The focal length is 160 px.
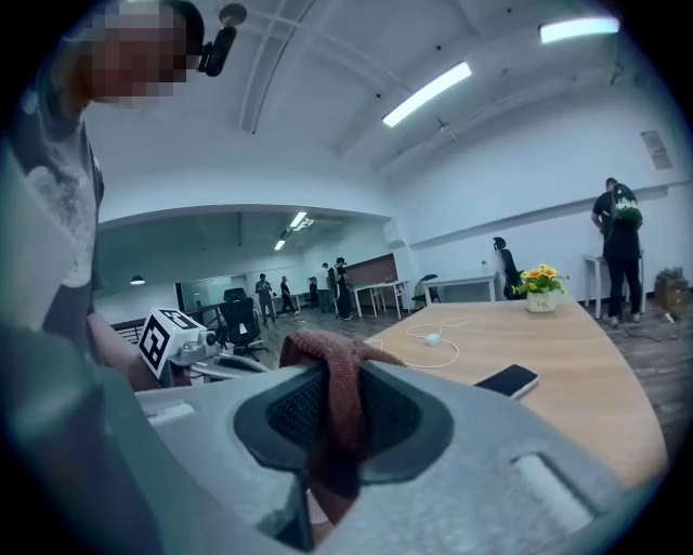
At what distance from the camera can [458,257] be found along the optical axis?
2.639m

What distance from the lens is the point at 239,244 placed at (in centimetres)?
494.0

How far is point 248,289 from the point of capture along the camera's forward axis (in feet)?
16.374

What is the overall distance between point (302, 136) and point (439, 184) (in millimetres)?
2519

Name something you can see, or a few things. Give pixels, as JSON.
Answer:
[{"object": "cloth", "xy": [350, 434]}]

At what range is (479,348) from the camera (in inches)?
14.68

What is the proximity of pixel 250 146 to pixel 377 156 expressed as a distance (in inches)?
89.76

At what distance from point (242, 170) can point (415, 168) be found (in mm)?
3033

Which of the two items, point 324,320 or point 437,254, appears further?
point 324,320

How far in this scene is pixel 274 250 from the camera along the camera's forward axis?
5.452 meters

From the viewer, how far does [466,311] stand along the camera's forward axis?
0.696 m

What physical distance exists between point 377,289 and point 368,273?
0.516 metres

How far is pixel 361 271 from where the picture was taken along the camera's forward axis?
4.530 meters

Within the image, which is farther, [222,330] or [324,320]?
[324,320]

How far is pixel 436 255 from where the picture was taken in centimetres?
295.2

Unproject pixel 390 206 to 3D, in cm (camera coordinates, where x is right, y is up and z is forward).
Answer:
(84.1, 148.7, 317.9)

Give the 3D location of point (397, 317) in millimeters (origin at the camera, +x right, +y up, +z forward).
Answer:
(986, -801, 3227)
